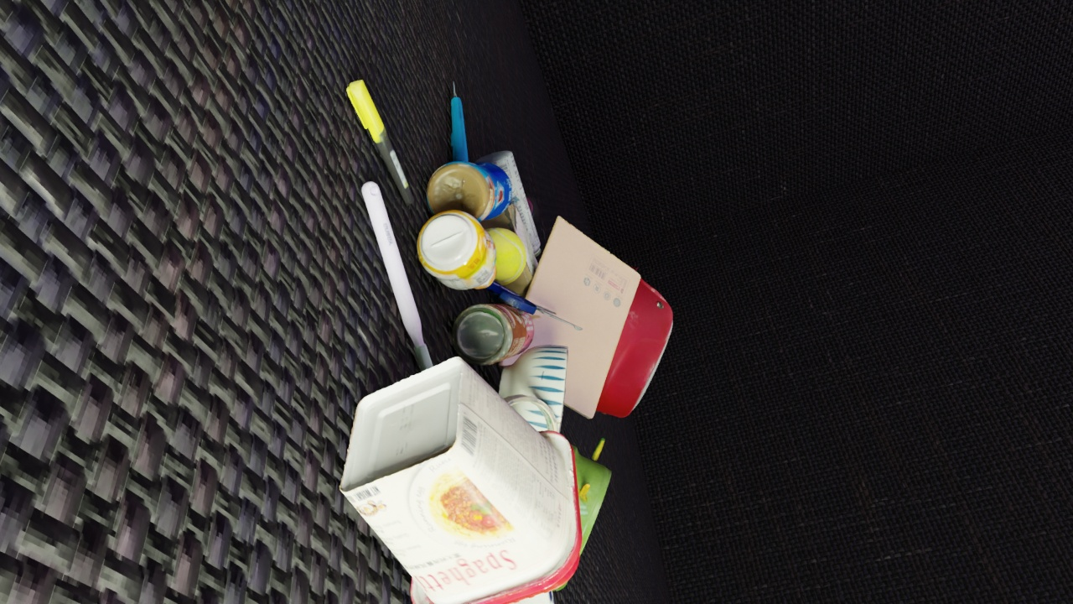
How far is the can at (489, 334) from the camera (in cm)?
77.4
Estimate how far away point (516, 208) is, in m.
1.01
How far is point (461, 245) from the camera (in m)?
0.68
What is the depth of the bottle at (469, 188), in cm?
84.2
